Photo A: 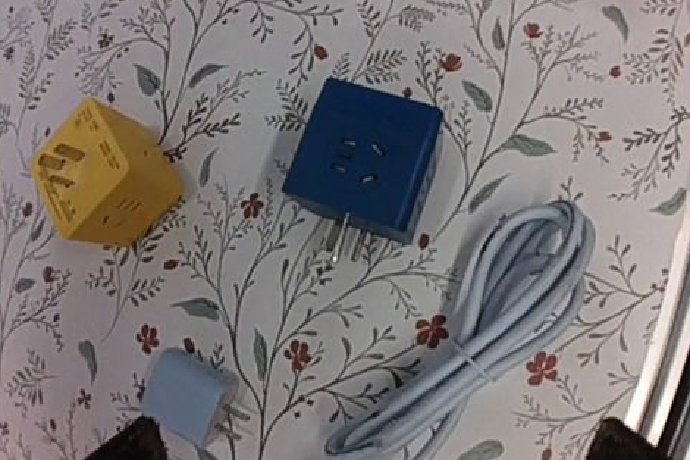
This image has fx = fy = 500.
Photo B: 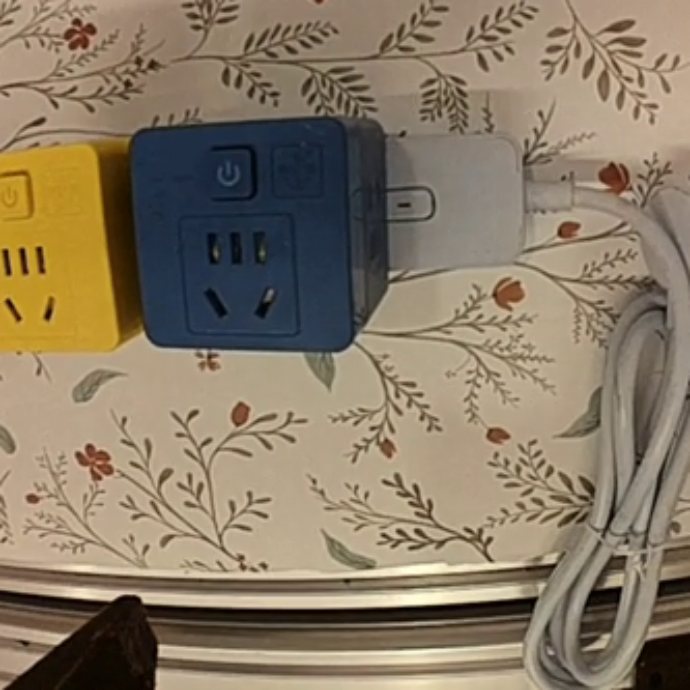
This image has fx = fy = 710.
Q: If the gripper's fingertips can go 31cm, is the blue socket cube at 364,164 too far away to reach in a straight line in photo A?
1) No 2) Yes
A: 1
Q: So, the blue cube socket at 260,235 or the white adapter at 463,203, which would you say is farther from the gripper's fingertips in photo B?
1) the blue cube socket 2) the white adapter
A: 2
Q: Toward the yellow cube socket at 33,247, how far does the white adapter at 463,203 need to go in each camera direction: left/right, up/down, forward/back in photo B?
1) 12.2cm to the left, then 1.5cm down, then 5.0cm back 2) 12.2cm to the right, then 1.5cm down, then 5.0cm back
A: 1
